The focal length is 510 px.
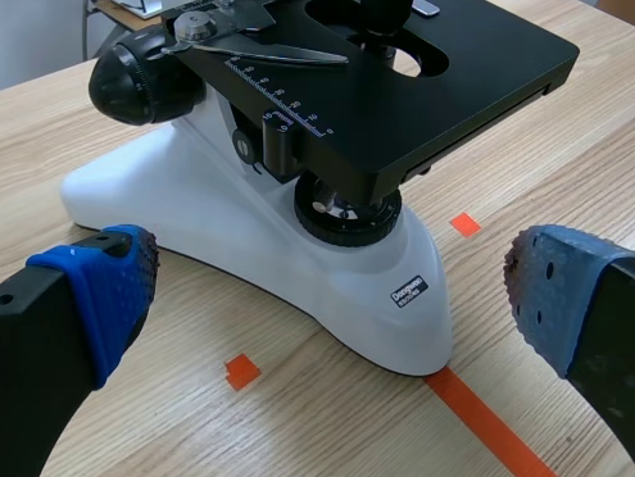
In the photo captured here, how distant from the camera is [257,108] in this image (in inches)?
8.00

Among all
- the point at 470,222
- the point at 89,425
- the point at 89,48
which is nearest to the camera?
the point at 89,425

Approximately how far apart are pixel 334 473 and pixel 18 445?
0.238 meters

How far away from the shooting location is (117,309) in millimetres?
104

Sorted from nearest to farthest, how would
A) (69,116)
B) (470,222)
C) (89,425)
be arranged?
(89,425) → (470,222) → (69,116)

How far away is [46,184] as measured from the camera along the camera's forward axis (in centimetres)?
41.1

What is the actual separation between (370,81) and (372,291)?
130mm

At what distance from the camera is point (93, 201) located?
1.146ft

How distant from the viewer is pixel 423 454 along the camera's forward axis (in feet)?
0.972

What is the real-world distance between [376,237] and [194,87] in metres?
0.140

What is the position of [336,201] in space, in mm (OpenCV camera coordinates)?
(11, -21, 292)

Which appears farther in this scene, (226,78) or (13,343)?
(226,78)

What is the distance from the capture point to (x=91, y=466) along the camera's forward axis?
0.906ft

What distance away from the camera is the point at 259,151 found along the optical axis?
287 millimetres

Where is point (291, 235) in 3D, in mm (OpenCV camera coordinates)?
(-16, -2, 308)

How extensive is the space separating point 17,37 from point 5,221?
1164mm

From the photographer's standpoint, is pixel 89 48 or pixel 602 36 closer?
pixel 602 36

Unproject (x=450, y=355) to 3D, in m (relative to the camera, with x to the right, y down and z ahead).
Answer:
(0.088, 0.078, 0.338)

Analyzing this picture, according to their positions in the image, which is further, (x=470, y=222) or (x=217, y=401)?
(x=470, y=222)

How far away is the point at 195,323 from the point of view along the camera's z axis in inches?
13.34

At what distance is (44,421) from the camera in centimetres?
8.4

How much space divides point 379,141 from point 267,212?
14.8 cm

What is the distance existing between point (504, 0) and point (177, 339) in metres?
0.616
